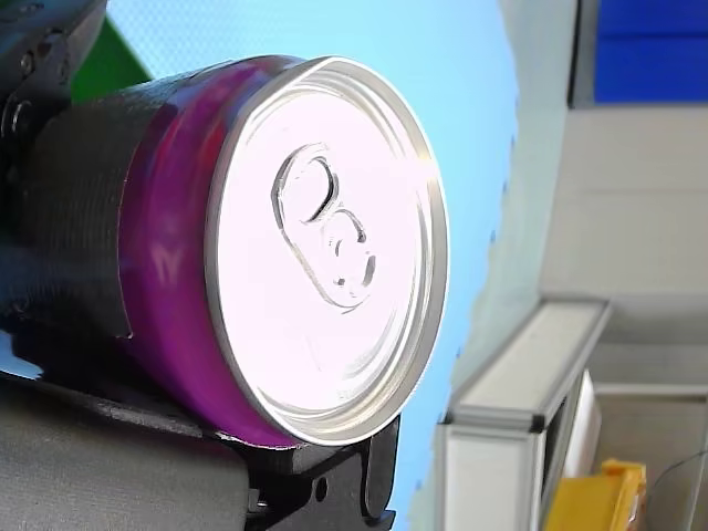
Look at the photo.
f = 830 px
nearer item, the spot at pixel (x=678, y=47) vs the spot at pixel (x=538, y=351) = spot at pixel (x=538, y=351)
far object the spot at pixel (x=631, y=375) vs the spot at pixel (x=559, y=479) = spot at pixel (x=631, y=375)
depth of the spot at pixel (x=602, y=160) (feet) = 5.9
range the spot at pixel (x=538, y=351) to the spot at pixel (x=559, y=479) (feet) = 0.9
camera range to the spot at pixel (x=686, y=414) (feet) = 4.9
